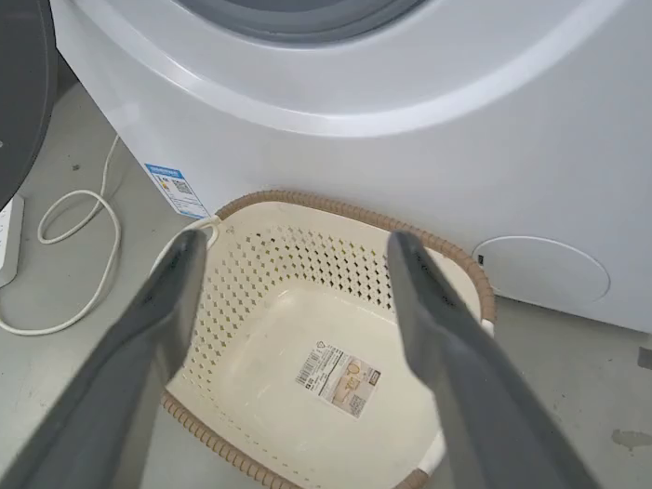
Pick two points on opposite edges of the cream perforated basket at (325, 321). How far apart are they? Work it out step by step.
Actual size ≈ 25.3 cm
Endpoints: (261, 483), (369, 211)
Apparent size = √((369 − 261)² + (483 − 211)²) = 293 px
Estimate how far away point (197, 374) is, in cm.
49.7
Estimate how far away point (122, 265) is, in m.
0.72
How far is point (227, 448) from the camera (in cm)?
33.4
